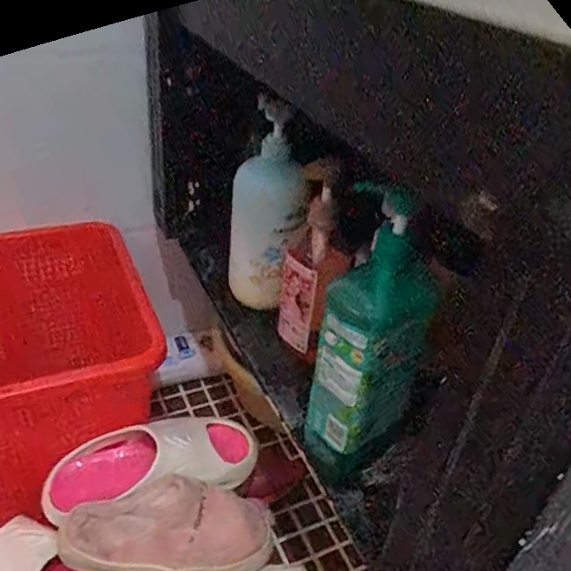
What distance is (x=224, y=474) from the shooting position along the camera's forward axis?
71.0 centimetres

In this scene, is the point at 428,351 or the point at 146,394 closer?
the point at 428,351

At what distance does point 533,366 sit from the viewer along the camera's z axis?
1.686 feet

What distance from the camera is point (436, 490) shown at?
1.761 ft

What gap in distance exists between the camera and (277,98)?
2.151ft

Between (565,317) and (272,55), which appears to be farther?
(272,55)

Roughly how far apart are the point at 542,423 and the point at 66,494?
1.912 feet

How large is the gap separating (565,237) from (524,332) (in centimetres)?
9.2

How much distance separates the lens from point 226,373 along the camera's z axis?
1141 millimetres

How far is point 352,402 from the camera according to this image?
48.1 cm

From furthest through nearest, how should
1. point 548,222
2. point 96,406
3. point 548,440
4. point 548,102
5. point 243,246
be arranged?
point 243,246
point 96,406
point 548,440
point 548,222
point 548,102

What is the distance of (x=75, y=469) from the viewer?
2.420 ft

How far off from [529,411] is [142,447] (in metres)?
0.49

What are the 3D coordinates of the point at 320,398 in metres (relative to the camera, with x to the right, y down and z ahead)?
(0.033, 0.107, 0.523)

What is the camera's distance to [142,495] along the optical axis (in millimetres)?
664

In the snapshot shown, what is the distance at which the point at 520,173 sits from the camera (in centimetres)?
43.4

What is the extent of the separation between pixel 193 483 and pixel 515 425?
380 mm

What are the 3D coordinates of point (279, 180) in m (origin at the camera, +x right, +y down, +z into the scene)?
(-0.007, -0.126, 0.660)

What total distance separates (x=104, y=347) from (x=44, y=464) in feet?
0.73

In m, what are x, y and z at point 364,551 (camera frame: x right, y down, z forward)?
(0.077, 0.260, 0.541)

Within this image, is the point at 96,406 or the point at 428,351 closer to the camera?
the point at 428,351

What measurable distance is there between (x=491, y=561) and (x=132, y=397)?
45.1 cm

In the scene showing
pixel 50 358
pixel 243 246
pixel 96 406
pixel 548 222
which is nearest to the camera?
pixel 548 222
